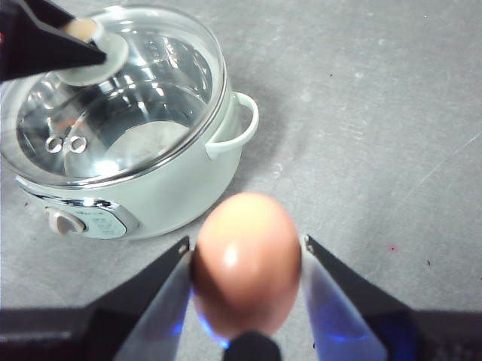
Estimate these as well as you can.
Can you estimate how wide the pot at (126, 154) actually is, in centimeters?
22.4 centimeters, roughly.
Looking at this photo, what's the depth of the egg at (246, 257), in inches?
About 4.2 inches.
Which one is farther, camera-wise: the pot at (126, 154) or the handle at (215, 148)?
The pot, it's more distant.
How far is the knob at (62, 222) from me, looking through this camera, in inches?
It's roughly 12.5 inches from the lens.
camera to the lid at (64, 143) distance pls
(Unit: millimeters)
289 millimeters, roughly.
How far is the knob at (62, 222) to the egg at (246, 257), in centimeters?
Around 27.2 centimeters, point to point.
